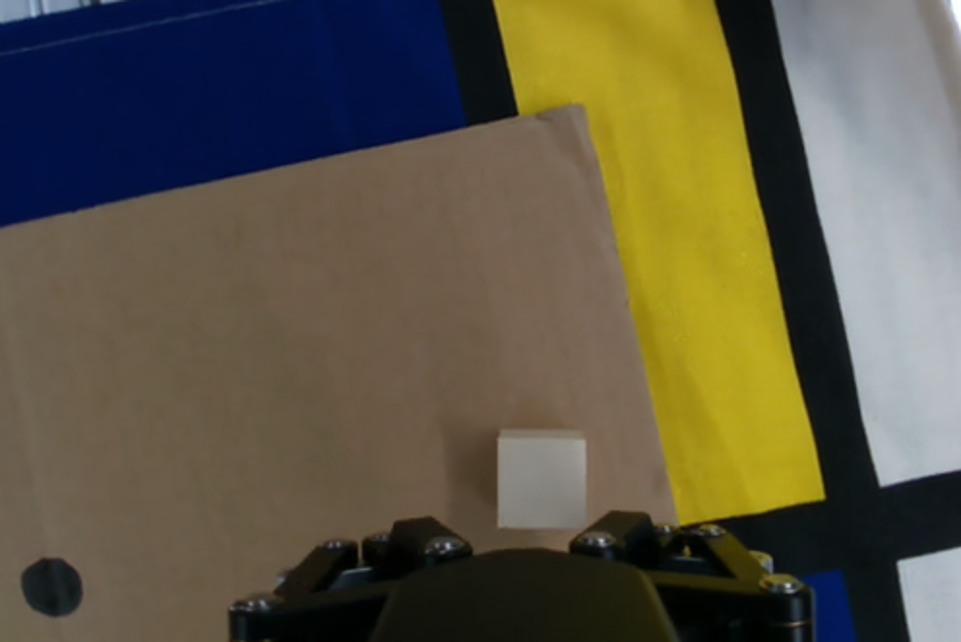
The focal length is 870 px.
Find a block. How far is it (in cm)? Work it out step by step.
Position in the image: (543, 456)
Edge pixels: (542, 431), (542, 528)
Apparent span = 528 - 431 = 97 px
Real span ≈ 3.3 cm
Depth = focal length · real span / apparent span = 870 · 3.3 / 97 = 29.6 cm
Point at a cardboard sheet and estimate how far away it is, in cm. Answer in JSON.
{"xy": [223, 363], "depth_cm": 32.7}
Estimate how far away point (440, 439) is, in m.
0.326
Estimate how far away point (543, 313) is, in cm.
32.7
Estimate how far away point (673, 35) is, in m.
0.334
